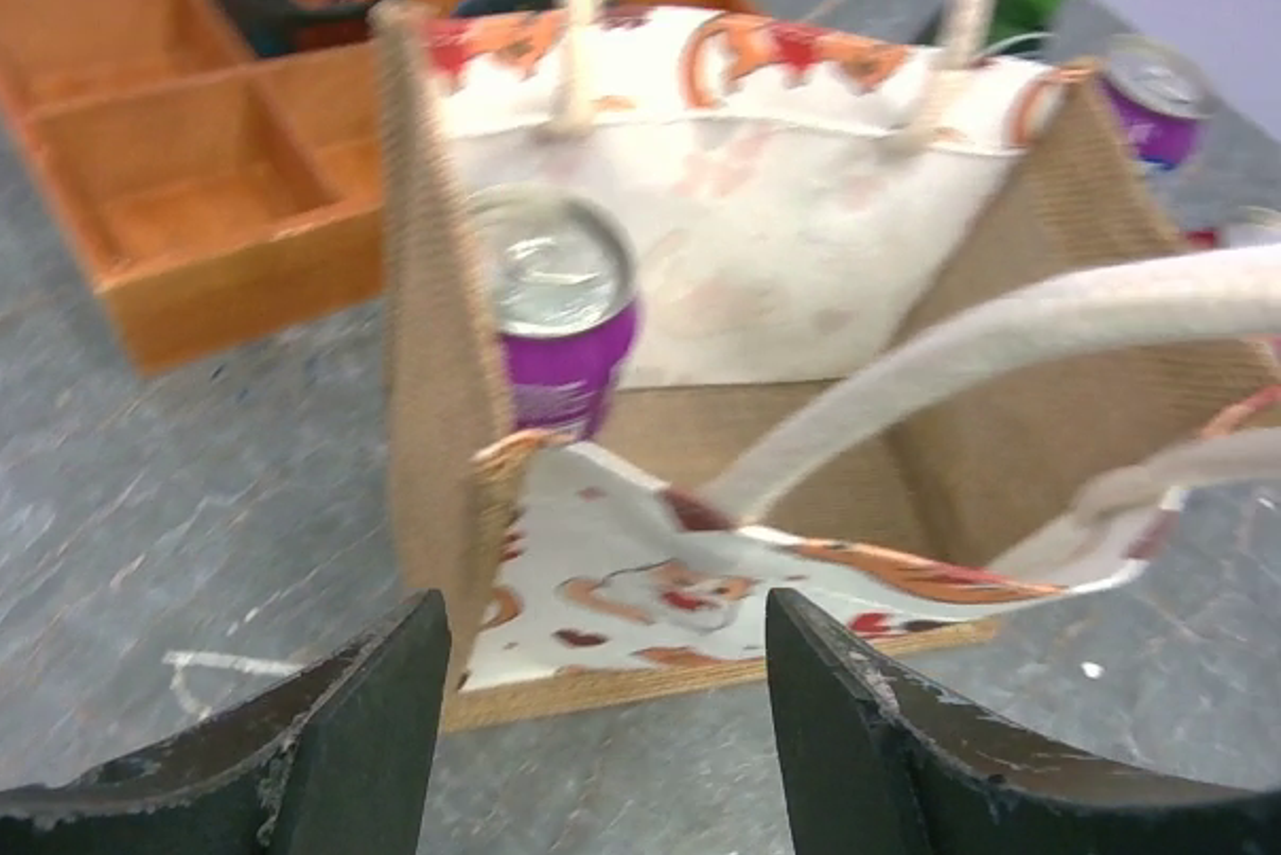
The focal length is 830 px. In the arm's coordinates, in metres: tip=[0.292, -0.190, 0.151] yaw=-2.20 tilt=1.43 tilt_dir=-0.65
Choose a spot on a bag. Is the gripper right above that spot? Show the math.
Bag: pixel (821, 194)
Where the gripper would land: (531, 783)
Offset right in the image ≈ 0.081 m
Offset up in the image ≈ 0.175 m
Image right, in the arm's axes = (cos(yaw), sin(yaw)) = (cos(-2.20), sin(-2.20)) = (-0.589, -0.808)
Image up, in the arm's axes = (-sin(yaw), cos(yaw)) = (0.808, -0.589)
Move = offset right × image right + offset up × image up = 0.081 × (-0.589, -0.808) + 0.175 × (0.808, -0.589) = (0.094, -0.169) m
Goal = tip + move = (0.292, -0.190) + (0.094, -0.169) = (0.386, -0.359) m
Length of the move = √(0.094² + (-0.169)²) = 0.193 m
Lined up (within 0.02 m)? 0.193 ≥ 0.02, so no
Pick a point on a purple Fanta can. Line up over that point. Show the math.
Purple Fanta can: pixel (556, 257)
Where the gripper would land: (531, 783)
Offset right in the image ≈ -0.009 m (measured parallel to the ground, though from here the point appears right of the landing spot)
Offset up in the image ≈ 0.110 m
Image right, in the arm's axes = (cos(yaw), sin(yaw)) = (cos(-2.20), sin(-2.20)) = (-0.589, -0.808)
Image up, in the arm's axes = (-sin(yaw), cos(yaw)) = (0.808, -0.589)
Move = offset right × image right + offset up × image up = -0.009 × (-0.589, -0.808) + 0.110 × (0.808, -0.589) = (0.094, -0.058) m
Goal = tip + move = (0.292, -0.190) + (0.094, -0.058) = (0.386, -0.248) m
Length of the move = √(0.094² + (-0.058)²) = 0.110 m
Lined up before moving (within 0.02 m)? 0.110 ≥ 0.02, so no
